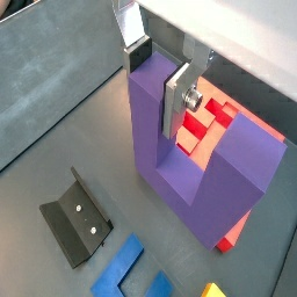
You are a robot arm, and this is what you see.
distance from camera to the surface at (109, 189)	40.7 cm
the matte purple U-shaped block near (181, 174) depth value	16.7 cm
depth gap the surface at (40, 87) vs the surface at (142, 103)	33.1 cm
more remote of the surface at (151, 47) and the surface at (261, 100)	The surface at (261, 100)
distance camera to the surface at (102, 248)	35.6 cm
